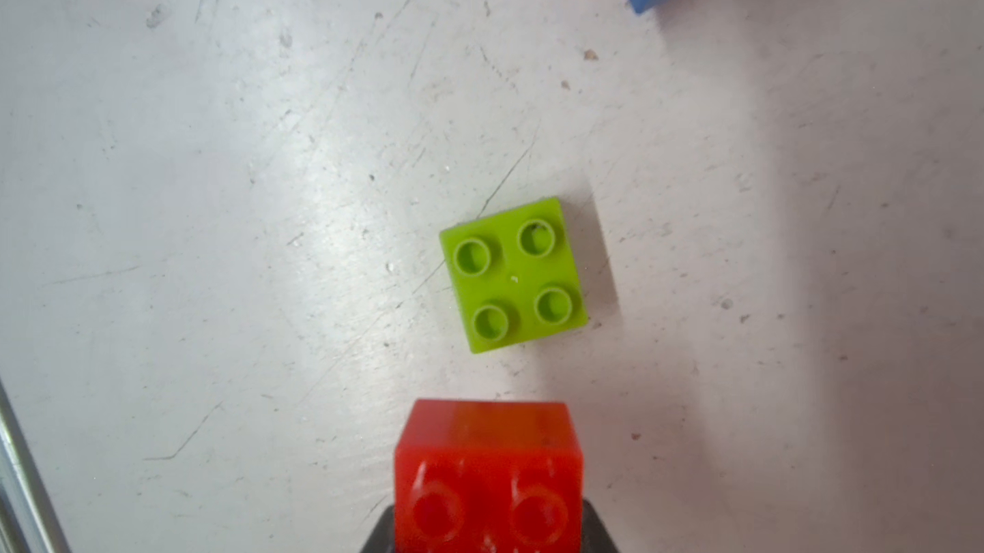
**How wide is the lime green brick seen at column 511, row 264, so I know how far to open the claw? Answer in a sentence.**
Measured across, the lime green brick seen at column 511, row 264 comes to 34 millimetres.

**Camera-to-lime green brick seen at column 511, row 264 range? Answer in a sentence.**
The lime green brick seen at column 511, row 264 is at a depth of 126 millimetres.

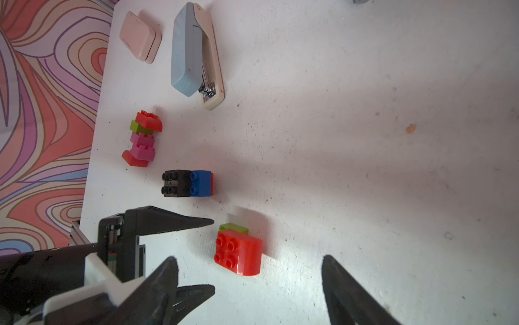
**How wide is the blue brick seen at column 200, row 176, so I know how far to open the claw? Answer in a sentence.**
Measured across, the blue brick seen at column 200, row 176 comes to 25 millimetres.

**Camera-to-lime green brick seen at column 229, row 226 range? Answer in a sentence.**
The lime green brick seen at column 229, row 226 is at a depth of 234 millimetres.

